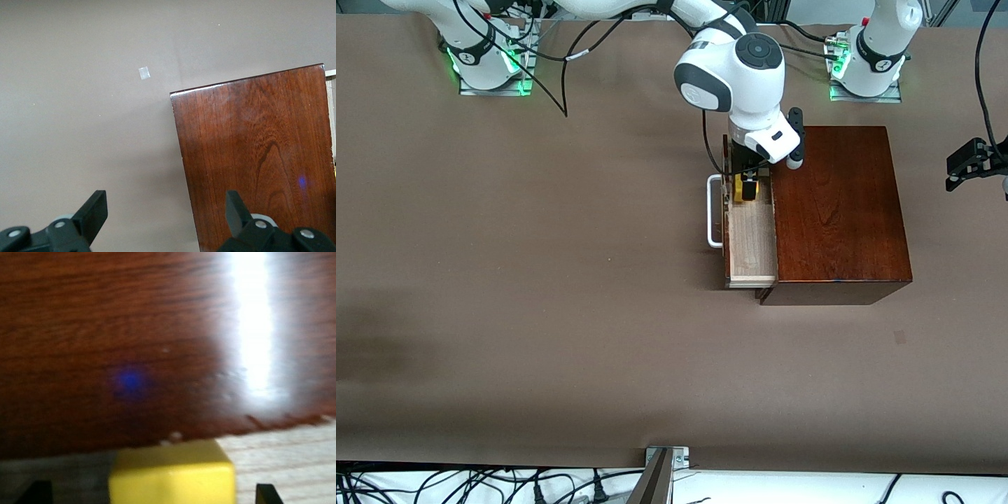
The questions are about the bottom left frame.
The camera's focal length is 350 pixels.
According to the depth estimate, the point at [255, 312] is 9 cm from the camera.
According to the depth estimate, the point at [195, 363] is 9 cm from the camera.
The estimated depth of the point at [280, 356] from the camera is 9 cm.
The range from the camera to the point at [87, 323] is 9 cm.
